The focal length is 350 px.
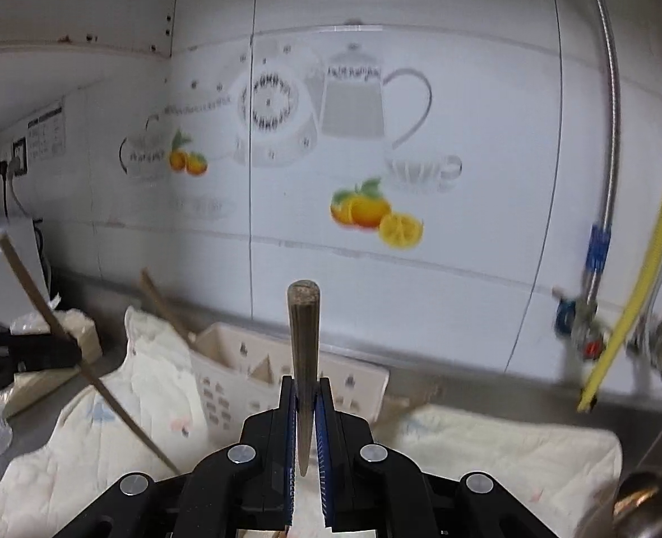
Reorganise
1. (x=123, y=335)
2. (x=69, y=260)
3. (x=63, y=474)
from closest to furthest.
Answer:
(x=63, y=474) < (x=123, y=335) < (x=69, y=260)

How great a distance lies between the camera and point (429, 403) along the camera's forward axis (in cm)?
37.8

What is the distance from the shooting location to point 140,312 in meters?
0.46

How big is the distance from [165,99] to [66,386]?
1.554 ft

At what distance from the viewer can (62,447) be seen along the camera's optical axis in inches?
11.70

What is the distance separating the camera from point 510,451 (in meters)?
0.34

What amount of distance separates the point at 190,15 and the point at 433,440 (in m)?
0.62

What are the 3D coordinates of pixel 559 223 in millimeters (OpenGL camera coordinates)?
(237, 52, -298)

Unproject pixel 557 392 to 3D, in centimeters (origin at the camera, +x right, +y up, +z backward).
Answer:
(27.5, -13.8, -32.8)

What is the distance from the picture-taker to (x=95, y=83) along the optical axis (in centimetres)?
40.5

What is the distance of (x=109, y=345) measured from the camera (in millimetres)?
536

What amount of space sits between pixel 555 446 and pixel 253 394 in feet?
1.22

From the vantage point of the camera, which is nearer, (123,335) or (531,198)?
(531,198)

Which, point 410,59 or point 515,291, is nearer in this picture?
point 410,59

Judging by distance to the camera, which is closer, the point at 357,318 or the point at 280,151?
the point at 280,151

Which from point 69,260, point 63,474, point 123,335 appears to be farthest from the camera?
point 69,260

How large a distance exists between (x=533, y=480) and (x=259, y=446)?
1.380 ft

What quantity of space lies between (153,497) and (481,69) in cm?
38.1

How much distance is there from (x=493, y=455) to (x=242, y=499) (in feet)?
1.31

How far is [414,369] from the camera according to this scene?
373mm

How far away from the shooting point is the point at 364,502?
0.07 metres

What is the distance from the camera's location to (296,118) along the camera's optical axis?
34.9 centimetres

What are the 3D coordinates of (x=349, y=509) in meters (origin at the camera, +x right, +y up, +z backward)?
(0.005, -0.053, -0.063)
